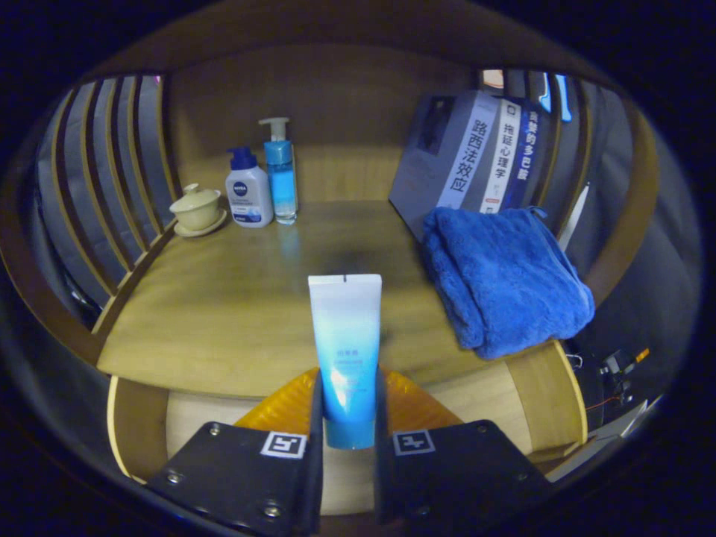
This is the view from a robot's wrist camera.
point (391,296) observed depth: 0.240 m
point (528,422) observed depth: 0.210 m
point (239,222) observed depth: 0.328 m
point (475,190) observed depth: 0.272 m
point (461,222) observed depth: 0.231 m
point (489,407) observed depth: 0.244 m
